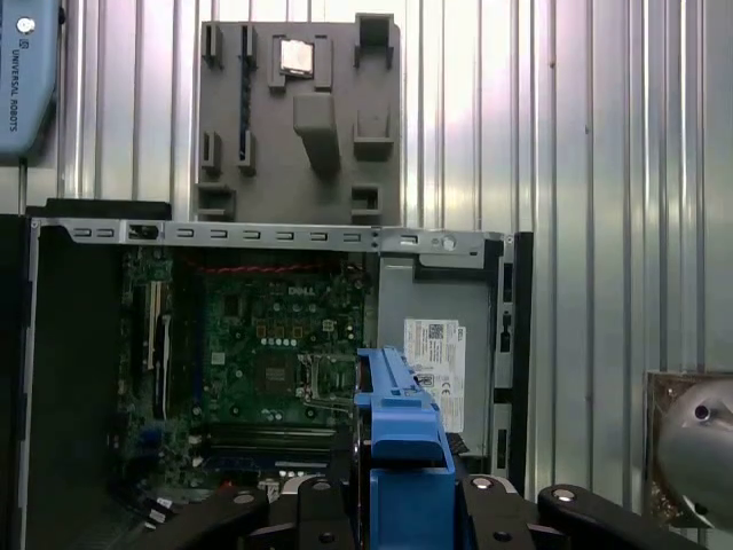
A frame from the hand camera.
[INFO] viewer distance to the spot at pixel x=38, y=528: 31.7 centimeters.
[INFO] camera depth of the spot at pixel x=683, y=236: 47.8 centimeters.
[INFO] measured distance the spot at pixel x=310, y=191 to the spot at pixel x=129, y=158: 19.5 centimeters.
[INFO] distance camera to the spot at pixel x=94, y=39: 47.4 centimeters.
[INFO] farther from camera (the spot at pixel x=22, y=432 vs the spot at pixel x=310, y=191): The spot at pixel x=310, y=191.
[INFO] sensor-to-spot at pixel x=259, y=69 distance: 46.6 centimeters.
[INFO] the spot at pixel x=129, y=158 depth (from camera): 47.3 centimeters.
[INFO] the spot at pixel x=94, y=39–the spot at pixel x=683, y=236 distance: 65.8 centimeters.
